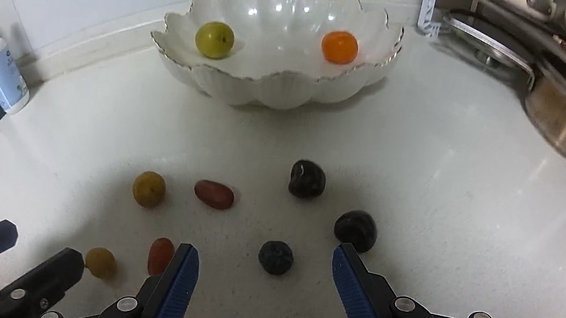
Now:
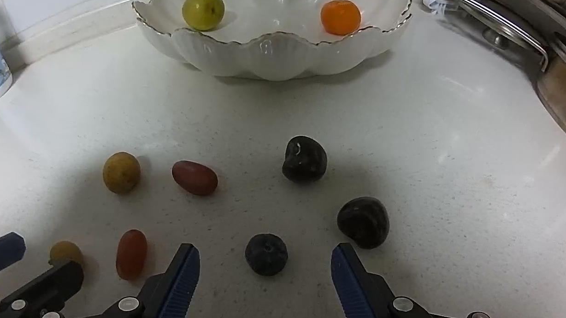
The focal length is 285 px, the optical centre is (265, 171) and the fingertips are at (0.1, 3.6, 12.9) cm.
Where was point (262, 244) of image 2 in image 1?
[272, 249]
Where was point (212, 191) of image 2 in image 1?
[229, 205]
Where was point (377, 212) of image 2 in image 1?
[367, 223]
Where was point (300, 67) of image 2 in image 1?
[304, 98]
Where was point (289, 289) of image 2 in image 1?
[295, 287]
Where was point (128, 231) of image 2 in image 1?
[158, 239]
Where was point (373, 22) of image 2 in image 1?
[369, 53]
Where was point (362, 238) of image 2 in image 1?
[356, 244]
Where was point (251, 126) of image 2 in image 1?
[260, 149]
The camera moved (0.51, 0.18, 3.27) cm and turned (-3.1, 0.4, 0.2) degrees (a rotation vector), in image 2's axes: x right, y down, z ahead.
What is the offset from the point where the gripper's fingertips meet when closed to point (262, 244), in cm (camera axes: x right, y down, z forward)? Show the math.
Same point in image 1: (272, 249)
Lens distortion: small
With the camera's turn undone = (272, 249) rotated by (3.1, -0.4, -0.2) degrees = (270, 233)
Disparity in y = 233 - 244 = -11 px
Pixels from centre = 233 - 171 = 62 px
Depth = (focal length * move down - pixels from centre * move ahead) / disparity = (285 * 0.18 - 62 * 3.27) / (-11) = (51.3 - 202.74) / (-11) = -151.44 / (-11) = 13.8 cm
Right of the camera = (x - centre x) * depth / focal length = (262 - 265) * 13.8 / 285 = -0.1 cm
Down from the camera = (y - centre y) * depth / focal length = (244 - 171) * 13.8 / 285 = 3.5 cm
From the fingertips = (right, down, depth) - fingertips = (-0.1, 3.5, 13.8) - (0.1, 3.6, 12.9) = (-0.2, -0.1, 0.9) cm
If I closed now, would that point be between the fingertips? maybe
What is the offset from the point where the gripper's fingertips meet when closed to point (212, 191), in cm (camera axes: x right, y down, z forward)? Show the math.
Same point in image 1: (229, 205)
Lens distortion: small
With the camera's turn undone = (229, 205) rotated by (3.1, -0.4, -0.2) degrees = (227, 190)
Disparity in x = 227 - 212 = 15 px
Pixels from centre = 227 - 265 = -38 px
Depth = (focal length * move right - pixels from centre * move ahead) / disparity = (285 * 0.51 - (-38) * 3.27) / 15 = (145.35 - (-124.26)) / 15 = 269.61 / 15 = 18.0 cm
Right of the camera = (x - centre x) * depth / focal length = (212 - 265) * 18.0 / 285 = -3.3 cm
Down from the camera = (y - centre y) * depth / focal length = (191 - 171) * 18.0 / 285 = 1.3 cm
From the fingertips = (right, down, depth) - fingertips = (-3.3, 1.3, 18.0) - (0.1, 3.6, 12.9) = (-3.4, -2.3, 5.1) cm
If I closed now, would that point be between the fingertips? no
